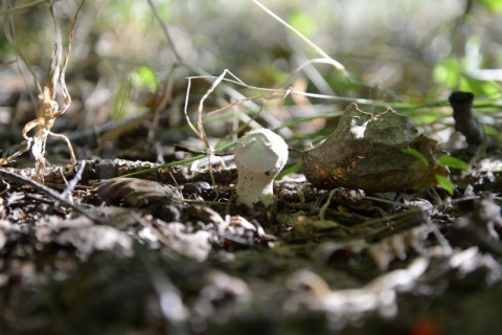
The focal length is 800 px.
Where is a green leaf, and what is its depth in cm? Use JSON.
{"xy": [453, 162], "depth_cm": 36.7}
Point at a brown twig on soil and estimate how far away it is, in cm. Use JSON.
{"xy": [466, 120], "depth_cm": 41.1}
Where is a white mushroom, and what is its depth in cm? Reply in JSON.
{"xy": [258, 165], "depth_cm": 35.5}
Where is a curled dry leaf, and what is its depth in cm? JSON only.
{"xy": [373, 155], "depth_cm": 36.9}
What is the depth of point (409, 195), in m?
0.380
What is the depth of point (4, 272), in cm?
29.9
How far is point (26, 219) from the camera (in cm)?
33.7
